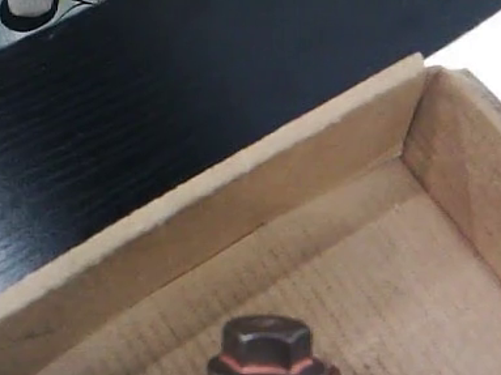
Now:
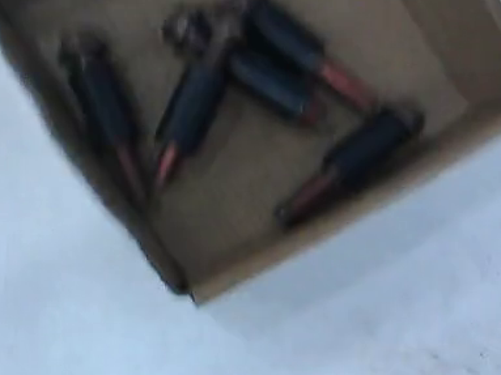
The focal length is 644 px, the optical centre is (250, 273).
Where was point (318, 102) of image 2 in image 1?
out of view
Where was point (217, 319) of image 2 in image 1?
out of view
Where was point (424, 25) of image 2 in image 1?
out of view
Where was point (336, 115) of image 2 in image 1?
out of view
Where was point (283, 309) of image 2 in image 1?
out of view
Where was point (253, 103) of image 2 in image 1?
out of view
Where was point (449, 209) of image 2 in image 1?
out of view
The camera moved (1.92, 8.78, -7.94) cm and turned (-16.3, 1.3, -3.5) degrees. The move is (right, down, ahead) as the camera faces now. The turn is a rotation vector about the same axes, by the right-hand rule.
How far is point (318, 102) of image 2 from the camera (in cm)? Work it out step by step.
Same point in image 1: out of view, so can't triangulate
Estimated depth ≈ 26.6 cm
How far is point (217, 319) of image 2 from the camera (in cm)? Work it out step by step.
Same point in image 1: out of view, so can't triangulate
Estimated depth ≈ 26.5 cm
